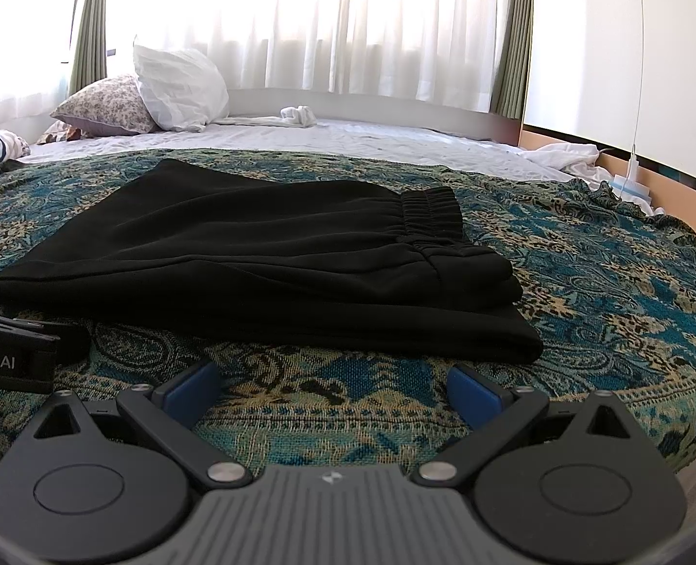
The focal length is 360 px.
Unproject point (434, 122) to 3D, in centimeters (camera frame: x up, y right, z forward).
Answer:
(80.3, 44.3, 167.6)

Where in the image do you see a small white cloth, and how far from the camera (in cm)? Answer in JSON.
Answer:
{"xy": [297, 114], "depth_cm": 124.5}

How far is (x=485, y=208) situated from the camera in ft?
1.430

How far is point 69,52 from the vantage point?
1.185 m

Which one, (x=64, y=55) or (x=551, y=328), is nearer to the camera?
(x=551, y=328)

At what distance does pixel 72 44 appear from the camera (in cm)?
115.2

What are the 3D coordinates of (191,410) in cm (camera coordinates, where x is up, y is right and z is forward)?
(-3.9, -4.7, 9.9)

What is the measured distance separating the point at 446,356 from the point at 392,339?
28mm

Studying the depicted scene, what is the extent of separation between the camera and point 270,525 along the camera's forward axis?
4.4 cm

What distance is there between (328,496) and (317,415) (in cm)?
7.8

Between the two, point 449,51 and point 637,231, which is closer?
point 637,231

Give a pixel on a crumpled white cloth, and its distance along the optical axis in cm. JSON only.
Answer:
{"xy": [566, 158], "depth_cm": 92.6}

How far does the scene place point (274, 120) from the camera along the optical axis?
1.261 metres

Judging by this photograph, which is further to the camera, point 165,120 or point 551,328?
point 165,120

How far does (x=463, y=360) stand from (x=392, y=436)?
0.215 feet

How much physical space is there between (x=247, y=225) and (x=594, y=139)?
132.2 centimetres

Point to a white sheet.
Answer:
(338, 141)

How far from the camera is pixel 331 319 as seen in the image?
16.5 centimetres

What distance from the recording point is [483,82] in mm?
1584

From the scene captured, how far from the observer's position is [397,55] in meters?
1.527
